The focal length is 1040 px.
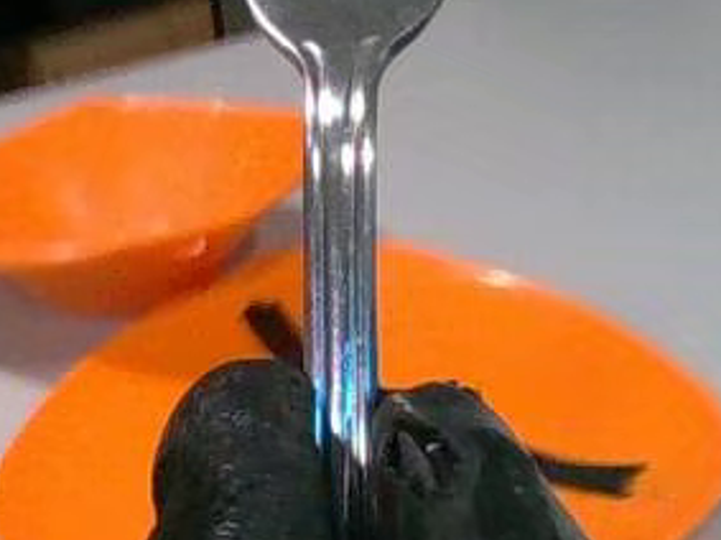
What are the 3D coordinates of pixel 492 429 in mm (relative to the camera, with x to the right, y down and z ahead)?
(10, 13, 83)

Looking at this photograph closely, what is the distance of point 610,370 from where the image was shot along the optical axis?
0.34m

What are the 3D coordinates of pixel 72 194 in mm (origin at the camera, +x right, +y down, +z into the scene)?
(-141, -37, 502)

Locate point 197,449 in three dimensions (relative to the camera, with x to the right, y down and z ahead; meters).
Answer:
(-0.013, 0.014, 0.080)

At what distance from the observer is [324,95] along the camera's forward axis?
0.11m

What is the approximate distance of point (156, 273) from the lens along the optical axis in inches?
15.86

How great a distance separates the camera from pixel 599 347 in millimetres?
354

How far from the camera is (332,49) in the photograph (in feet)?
0.37

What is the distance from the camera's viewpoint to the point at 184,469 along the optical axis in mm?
78

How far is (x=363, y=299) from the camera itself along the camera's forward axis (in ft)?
0.34

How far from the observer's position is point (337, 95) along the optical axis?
0.369 ft

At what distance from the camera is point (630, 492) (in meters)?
0.29

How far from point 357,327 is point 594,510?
0.21 metres
